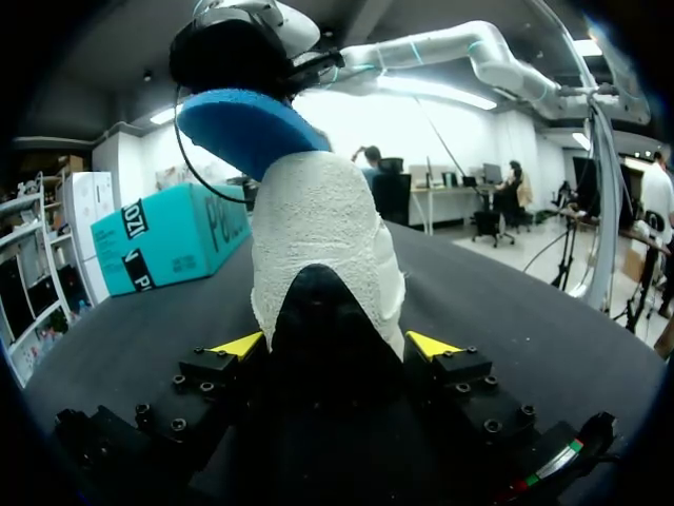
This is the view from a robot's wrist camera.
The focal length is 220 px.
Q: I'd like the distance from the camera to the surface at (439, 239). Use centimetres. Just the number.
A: 37.0
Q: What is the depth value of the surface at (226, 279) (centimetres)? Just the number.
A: 30.4
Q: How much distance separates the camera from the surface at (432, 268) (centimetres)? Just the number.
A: 25.5
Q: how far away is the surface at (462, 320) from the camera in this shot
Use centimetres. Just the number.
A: 14.9
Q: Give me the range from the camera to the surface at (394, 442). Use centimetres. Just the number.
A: 7.3
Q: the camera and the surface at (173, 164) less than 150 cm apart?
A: No.
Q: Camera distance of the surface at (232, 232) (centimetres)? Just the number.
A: 47.9
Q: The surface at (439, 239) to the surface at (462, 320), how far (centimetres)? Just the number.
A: 25.2
